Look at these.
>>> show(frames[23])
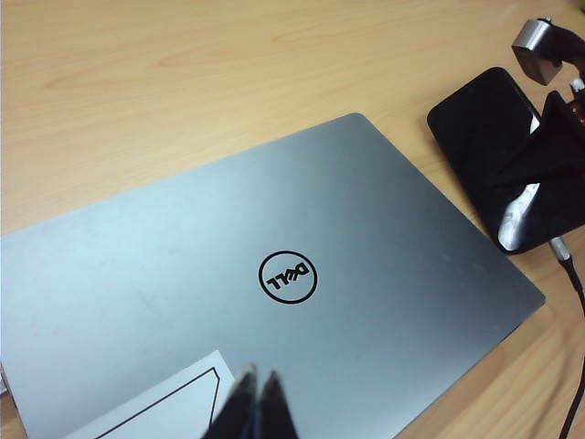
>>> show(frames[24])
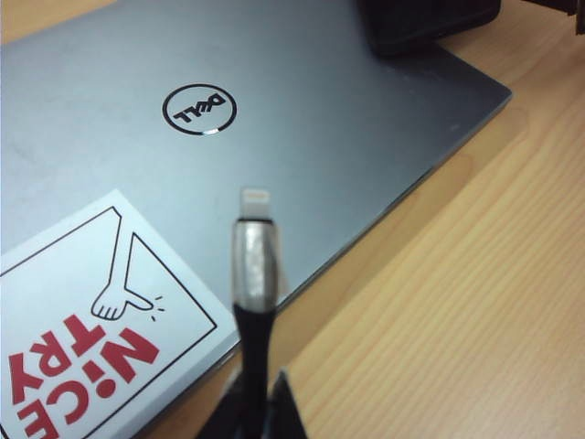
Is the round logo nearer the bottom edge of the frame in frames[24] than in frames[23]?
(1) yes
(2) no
(2) no
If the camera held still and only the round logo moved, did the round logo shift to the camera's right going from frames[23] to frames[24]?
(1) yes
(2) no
(2) no
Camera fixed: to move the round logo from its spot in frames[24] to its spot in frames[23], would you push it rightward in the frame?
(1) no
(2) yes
(2) yes
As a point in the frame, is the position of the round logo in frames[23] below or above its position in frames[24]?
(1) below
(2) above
(1) below
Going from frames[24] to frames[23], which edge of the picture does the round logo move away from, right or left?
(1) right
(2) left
(2) left
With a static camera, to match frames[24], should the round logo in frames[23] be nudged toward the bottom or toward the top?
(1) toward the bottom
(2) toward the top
(2) toward the top
